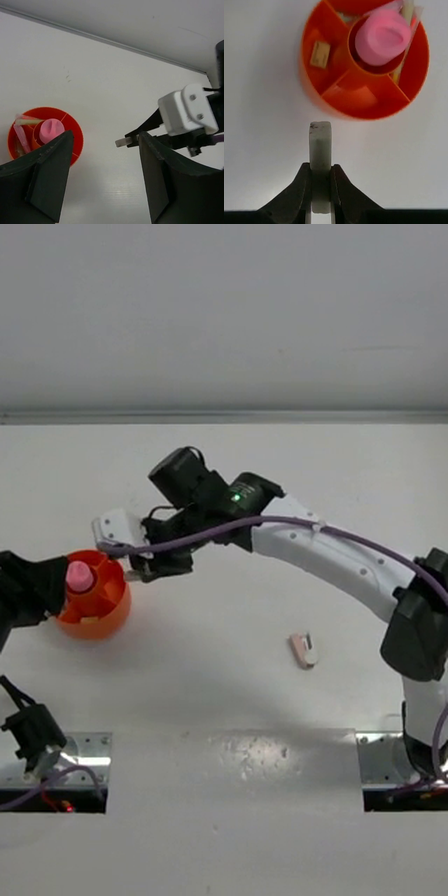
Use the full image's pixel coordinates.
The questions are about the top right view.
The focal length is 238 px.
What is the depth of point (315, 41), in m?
0.301
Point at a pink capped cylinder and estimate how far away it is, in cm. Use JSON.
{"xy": [386, 37], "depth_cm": 19.3}
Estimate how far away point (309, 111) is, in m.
0.340
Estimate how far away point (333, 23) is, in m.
0.263
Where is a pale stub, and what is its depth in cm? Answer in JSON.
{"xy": [320, 138], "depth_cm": 12.5}
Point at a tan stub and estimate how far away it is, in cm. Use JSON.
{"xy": [320, 53], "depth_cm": 29.9}
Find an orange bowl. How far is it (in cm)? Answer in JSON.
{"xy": [365, 102], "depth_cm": 32.6}
